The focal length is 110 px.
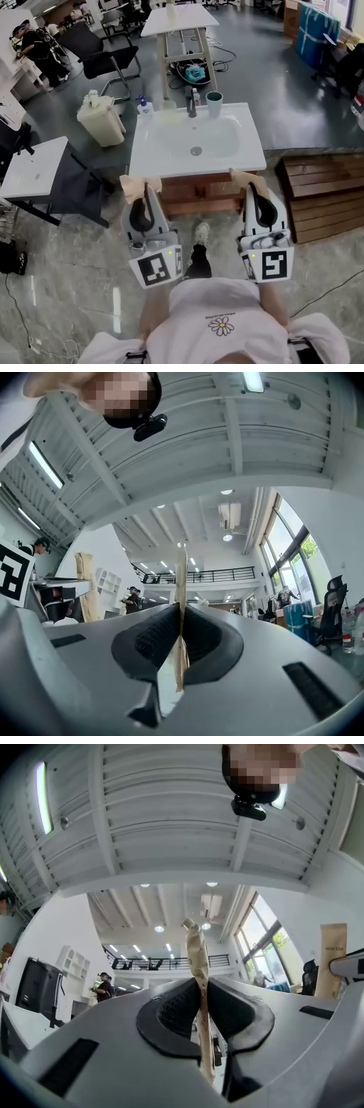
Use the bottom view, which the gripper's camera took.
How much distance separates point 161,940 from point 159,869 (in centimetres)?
592.9

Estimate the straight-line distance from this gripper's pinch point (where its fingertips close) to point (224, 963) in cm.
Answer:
683.5

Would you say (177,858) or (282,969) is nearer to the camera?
(177,858)

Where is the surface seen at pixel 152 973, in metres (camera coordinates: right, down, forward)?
(-1.718, 2.698, 5.821)

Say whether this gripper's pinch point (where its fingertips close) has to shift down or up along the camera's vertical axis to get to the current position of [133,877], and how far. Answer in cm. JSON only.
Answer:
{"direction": "up", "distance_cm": 75.2}

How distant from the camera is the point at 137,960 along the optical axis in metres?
6.773

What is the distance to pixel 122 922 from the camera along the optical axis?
7.145m

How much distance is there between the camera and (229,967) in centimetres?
567.5

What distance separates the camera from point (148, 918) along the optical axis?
7.018 m

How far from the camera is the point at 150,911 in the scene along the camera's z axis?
666.8 cm

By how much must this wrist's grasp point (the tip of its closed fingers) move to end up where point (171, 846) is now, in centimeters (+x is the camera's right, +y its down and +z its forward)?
(-20.5, -118.4, 122.6)

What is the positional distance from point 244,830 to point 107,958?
325.58 inches

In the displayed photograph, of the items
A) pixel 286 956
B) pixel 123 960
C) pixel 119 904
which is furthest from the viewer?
pixel 123 960

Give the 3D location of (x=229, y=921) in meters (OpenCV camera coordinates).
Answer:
(2.579, -0.257, 5.506)

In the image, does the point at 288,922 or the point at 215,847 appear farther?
the point at 288,922

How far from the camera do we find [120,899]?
19.354 ft

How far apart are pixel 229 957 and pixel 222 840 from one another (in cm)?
638.7

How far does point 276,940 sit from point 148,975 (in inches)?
250.32

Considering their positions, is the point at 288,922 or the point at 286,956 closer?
the point at 288,922

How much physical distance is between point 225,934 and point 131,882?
19.775 feet

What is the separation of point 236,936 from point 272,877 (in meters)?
5.177

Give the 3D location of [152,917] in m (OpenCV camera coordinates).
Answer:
(-1.917, -0.573, 6.973)

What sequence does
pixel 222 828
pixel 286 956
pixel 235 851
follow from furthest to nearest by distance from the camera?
pixel 286 956, pixel 235 851, pixel 222 828

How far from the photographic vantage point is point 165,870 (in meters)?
1.418

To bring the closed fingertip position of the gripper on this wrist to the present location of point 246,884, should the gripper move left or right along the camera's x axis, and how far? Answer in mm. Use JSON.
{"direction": "right", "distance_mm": 993}

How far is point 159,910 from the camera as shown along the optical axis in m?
6.568

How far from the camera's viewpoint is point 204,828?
1.122m
